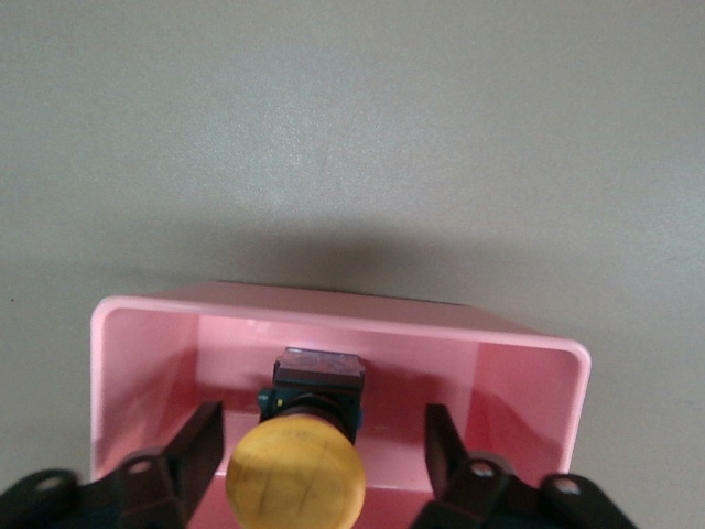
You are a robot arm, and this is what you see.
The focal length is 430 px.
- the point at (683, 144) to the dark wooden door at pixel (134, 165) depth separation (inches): Not in frame.
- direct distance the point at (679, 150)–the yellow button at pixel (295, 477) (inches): 8
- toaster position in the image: Toaster not found.
